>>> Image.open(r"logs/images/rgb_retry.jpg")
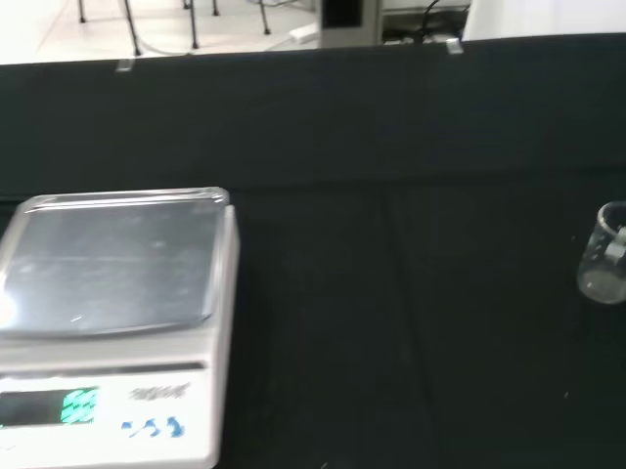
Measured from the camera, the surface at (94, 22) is 281.6 centimetres away.
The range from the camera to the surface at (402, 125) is 77.0 centimetres.
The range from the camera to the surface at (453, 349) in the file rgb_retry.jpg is 51.1 centimetres.
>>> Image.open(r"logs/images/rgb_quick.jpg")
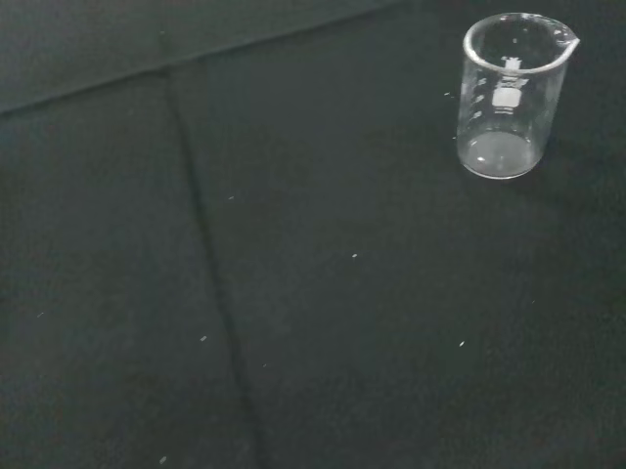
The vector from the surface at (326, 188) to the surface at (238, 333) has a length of 11.1 centimetres.
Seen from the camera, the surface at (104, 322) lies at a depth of 32.5 centimetres.
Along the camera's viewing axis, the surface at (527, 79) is 31.0 centimetres out.
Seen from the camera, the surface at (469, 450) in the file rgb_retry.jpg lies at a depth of 44.4 centimetres.
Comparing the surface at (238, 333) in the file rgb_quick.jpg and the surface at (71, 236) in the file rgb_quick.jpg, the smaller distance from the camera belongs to the surface at (238, 333) in the file rgb_quick.jpg.
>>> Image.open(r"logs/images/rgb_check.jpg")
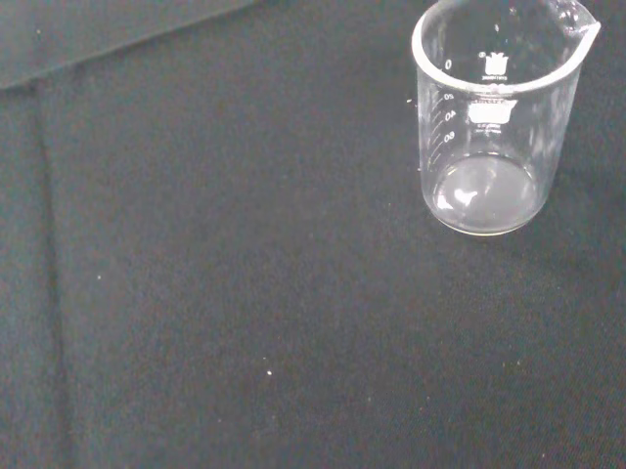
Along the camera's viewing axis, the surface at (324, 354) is 22.5 centimetres out.
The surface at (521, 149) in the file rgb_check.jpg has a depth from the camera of 21.3 centimetres.
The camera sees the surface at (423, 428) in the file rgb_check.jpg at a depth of 20.4 centimetres.
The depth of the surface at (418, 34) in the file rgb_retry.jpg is 249.2 centimetres.
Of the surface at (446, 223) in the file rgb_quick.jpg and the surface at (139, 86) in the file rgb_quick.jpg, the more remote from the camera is the surface at (139, 86) in the file rgb_quick.jpg.
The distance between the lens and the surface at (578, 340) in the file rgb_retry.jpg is 51.7 centimetres.
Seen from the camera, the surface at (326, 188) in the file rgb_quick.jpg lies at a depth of 37.1 centimetres.
